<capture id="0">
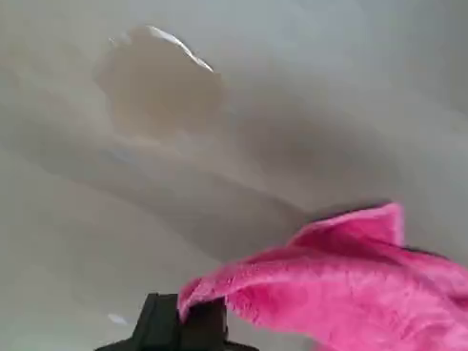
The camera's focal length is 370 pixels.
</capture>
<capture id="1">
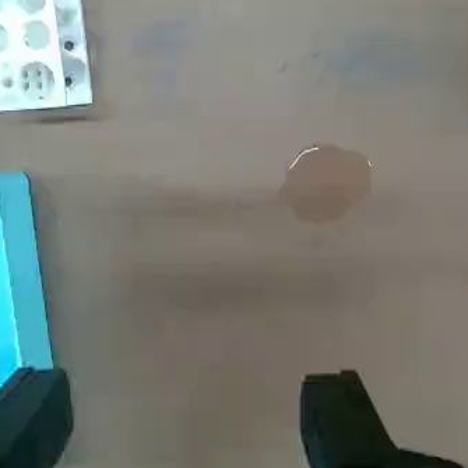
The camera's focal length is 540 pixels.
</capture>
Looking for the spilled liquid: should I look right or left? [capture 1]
right
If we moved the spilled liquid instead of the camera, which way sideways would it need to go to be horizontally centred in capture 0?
right
